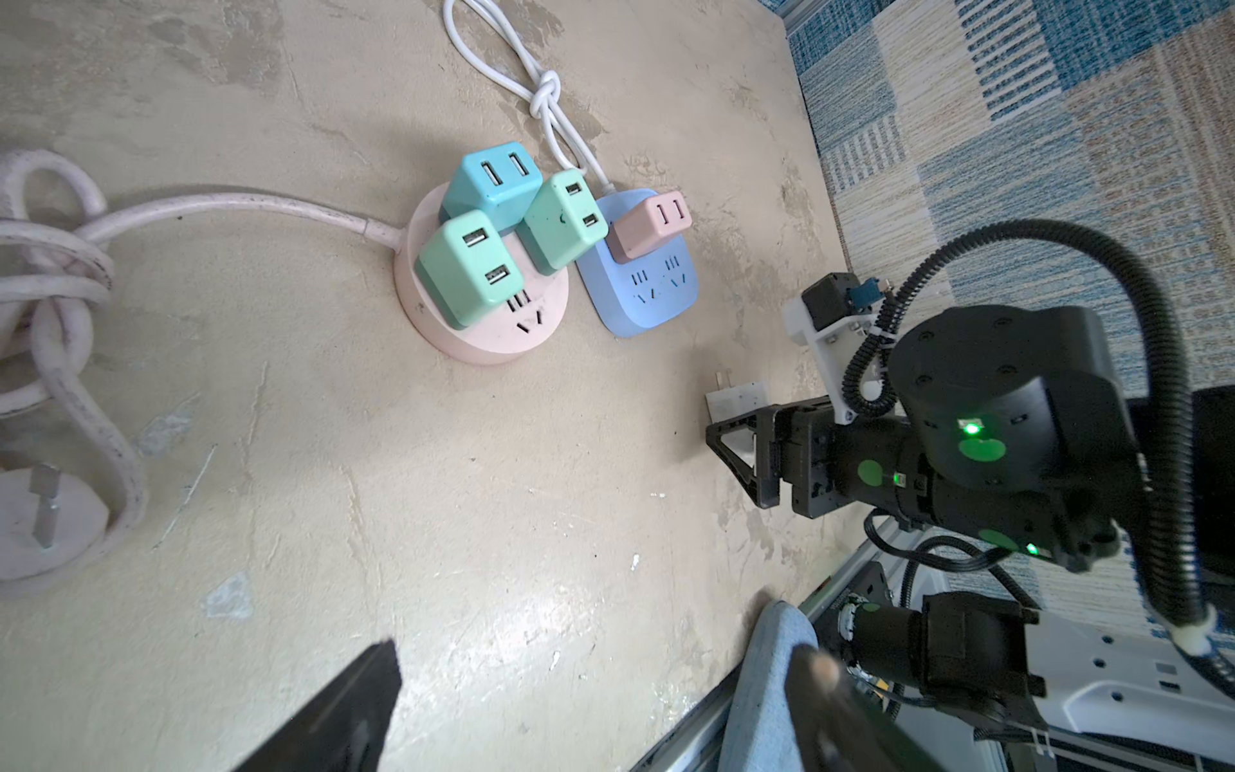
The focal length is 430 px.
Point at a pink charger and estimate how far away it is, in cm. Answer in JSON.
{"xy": [653, 223], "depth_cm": 27.4}
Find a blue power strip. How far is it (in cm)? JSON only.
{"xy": [640, 293], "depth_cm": 32.0}
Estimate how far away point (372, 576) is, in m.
0.214
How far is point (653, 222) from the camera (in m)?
0.274
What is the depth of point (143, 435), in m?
0.176
